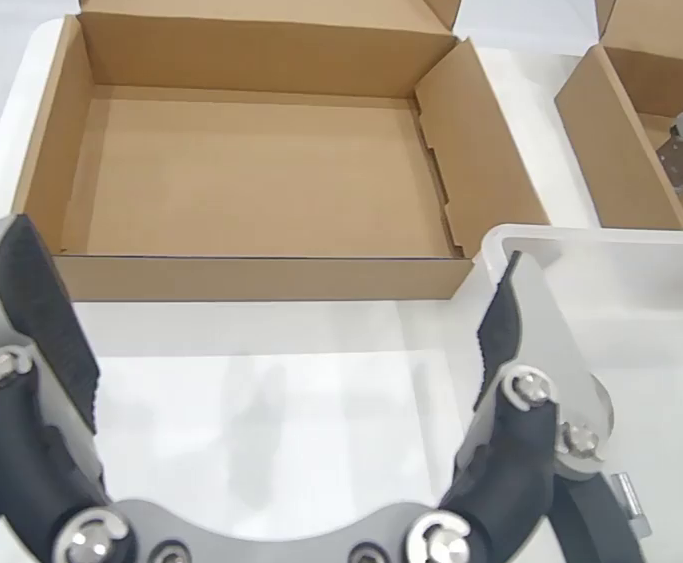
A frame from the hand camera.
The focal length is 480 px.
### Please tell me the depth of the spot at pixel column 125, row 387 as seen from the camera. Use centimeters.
It's 27.8 centimeters away.

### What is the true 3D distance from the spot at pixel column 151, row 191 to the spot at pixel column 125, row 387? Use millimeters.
Estimated: 147 millimeters.

